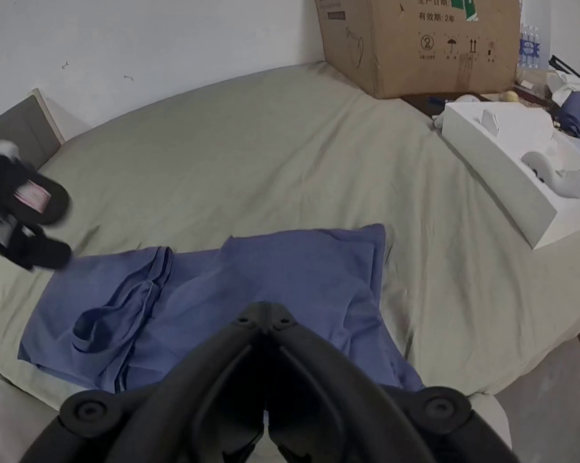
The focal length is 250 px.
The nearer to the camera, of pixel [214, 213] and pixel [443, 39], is pixel [214, 213].
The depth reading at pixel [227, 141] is 49.6 cm.
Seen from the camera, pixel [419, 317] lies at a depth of 20.5 cm.
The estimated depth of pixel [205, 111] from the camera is 67.8 cm.
